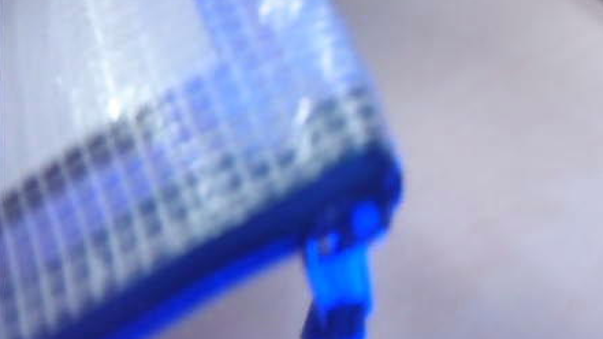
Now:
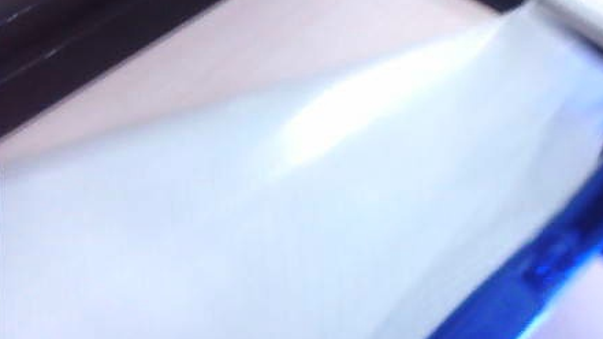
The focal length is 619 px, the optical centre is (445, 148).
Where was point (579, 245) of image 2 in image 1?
moved
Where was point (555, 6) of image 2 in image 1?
out of view
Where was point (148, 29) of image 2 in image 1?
out of view
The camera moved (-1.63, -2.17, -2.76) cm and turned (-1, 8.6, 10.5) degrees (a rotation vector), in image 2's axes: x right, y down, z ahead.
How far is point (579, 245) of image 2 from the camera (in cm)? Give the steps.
Same point in image 1: it moved, so can't triangulate
Depth ≈ 9.7 cm
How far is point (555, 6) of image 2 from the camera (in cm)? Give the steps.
Same point in image 1: out of view, so can't triangulate
Depth ≈ 40.3 cm
